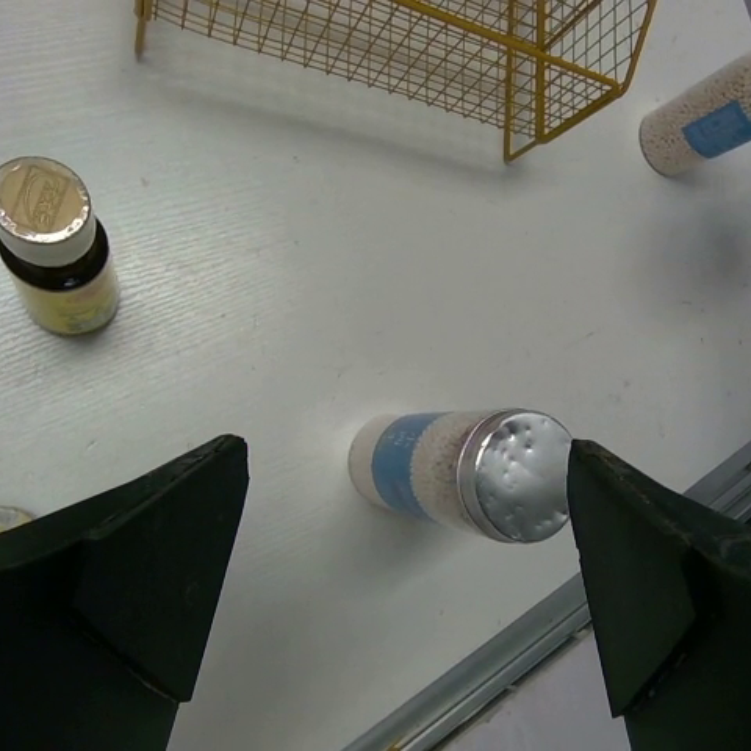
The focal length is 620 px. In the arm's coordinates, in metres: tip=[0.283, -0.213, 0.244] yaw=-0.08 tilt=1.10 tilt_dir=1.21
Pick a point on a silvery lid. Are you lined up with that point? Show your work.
Silvery lid: at (517, 454)
Spot straight below the gripper: (228, 462)
Offset right in the picture ≈ 0.090 m
Offset up in the picture ≈ 0.002 m
Picture right, in the arm's axes = (cos(yaw), sin(yaw)) = (cos(-0.08), sin(-0.08)) = (0.997, -0.080)
Picture up, in the arm's axes = (-sin(yaw), cos(yaw)) = (0.080, 0.997)
Move = offset right × picture right + offset up × picture up = 0.090 × (0.997, -0.080) + 0.002 × (0.080, 0.997) = (0.090, -0.005) m
Target = tip + move = (0.283, -0.213) + (0.090, -0.005) = (0.373, -0.218) m
Distance to move = √(0.090² + (-0.005)²) = 0.090 m
Lined up (within 0.02 m)? 0.090 ≥ 0.02, so no
